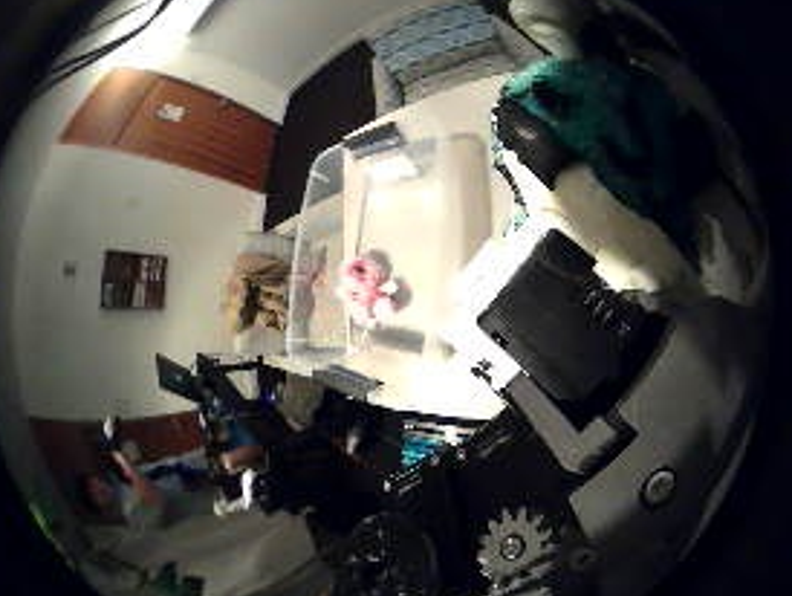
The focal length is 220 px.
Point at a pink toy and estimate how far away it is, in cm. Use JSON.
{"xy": [368, 290], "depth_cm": 45.1}
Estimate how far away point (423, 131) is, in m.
0.304
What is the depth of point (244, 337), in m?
0.987
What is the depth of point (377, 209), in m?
0.524
